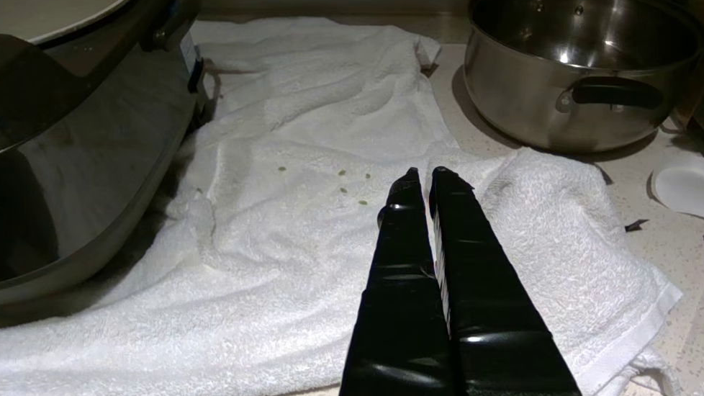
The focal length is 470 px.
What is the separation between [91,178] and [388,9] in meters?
0.519

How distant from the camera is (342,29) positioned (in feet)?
2.187

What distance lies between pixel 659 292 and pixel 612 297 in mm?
43

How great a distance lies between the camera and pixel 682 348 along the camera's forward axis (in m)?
0.325

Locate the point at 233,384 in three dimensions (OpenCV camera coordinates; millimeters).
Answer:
(-77, 123, 315)

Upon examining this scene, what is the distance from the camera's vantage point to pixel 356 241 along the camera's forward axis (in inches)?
15.69

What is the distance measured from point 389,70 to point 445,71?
74 mm

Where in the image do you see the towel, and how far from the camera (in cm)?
(308, 180), 45.7 cm

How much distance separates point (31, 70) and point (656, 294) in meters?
0.423

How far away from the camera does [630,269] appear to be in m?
0.315

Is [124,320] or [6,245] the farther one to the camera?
[124,320]

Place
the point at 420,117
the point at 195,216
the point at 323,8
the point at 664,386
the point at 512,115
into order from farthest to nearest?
1. the point at 323,8
2. the point at 420,117
3. the point at 512,115
4. the point at 195,216
5. the point at 664,386

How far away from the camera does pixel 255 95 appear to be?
1.867 ft

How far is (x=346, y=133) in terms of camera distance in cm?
51.7

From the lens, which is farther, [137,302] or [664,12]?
[664,12]

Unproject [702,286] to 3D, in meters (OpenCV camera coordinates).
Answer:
(0.297, 0.075, 0.363)

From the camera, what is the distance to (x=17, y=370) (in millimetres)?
327

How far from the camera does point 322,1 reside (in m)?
0.709
